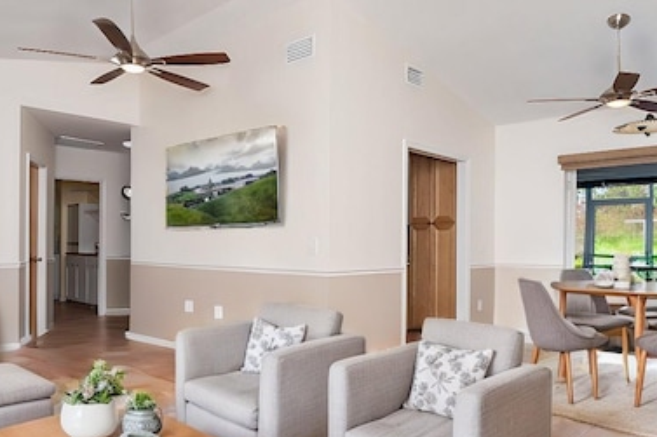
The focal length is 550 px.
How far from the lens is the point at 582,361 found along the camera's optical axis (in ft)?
16.7

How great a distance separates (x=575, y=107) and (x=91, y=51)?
484 centimetres

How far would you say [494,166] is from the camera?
21.4 ft

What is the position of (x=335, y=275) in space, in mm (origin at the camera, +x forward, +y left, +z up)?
(4341, -55, -466)

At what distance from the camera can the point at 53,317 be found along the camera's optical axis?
7471mm

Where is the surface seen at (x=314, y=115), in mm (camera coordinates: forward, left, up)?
(4436, 112, 817)

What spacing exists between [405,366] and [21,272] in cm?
472

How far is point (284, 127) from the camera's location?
4668mm

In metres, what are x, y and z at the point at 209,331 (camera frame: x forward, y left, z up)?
(3.18, 0.70, -0.67)

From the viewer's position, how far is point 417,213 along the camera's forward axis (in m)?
6.46

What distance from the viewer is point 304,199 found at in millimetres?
4495

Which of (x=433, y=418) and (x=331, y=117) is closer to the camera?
(x=433, y=418)

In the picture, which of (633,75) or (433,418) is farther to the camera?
(633,75)

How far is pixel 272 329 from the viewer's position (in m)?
3.16

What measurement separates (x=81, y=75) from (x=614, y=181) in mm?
6752

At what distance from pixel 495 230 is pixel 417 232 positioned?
95 cm

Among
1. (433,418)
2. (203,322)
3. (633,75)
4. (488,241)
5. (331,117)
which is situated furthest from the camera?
(488,241)

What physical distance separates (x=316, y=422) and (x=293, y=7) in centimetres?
341

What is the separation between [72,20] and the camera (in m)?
4.44

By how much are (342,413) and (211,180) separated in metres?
3.48

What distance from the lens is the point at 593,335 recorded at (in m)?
3.88

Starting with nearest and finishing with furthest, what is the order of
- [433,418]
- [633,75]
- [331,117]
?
[433,418] → [633,75] → [331,117]

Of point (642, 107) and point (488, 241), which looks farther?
point (488, 241)
